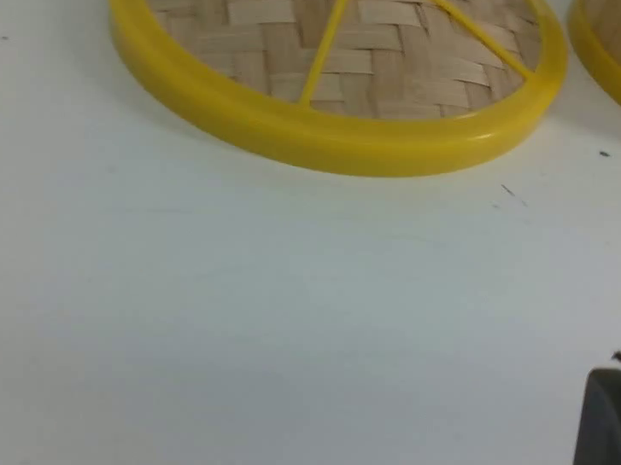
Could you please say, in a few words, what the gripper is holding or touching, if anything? Nothing that can be seen.
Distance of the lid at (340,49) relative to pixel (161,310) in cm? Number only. 13.5
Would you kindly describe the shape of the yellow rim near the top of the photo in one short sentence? The yellow rim is curved, like part of a circle or an oval.
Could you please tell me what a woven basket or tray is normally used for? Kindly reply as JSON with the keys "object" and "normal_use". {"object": "woven basket or tray", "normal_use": "holding, carrying or serving items"}
